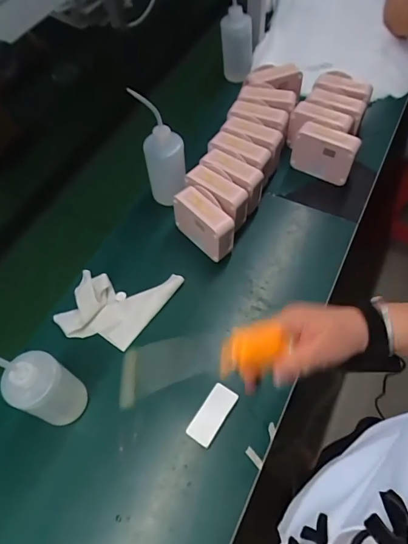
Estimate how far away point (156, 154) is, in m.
0.718
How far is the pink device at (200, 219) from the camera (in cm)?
75.7
